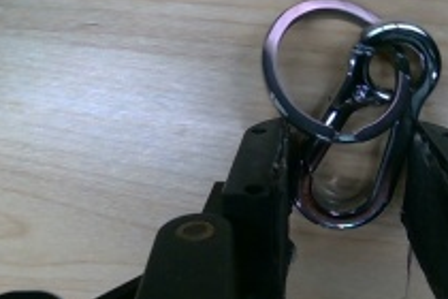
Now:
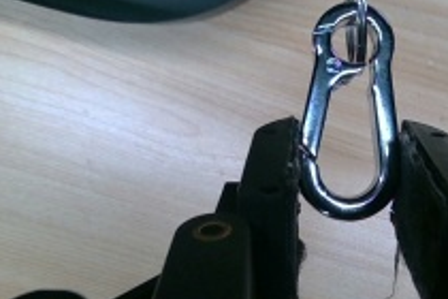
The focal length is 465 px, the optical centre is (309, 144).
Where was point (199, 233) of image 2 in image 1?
on the gripper
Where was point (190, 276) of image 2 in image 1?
on the gripper
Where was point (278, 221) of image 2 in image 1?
on the gripper
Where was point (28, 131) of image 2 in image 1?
out of view
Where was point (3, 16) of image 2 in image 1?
out of view
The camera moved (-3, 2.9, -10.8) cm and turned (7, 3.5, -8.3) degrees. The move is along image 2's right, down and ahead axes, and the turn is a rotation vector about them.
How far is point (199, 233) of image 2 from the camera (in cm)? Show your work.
In image 1: it moves with the camera, so can't triangulate
Estimated depth ≈ 7.4 cm
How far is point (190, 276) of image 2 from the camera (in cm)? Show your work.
In image 1: it moves with the camera, so can't triangulate
Estimated depth ≈ 6.4 cm
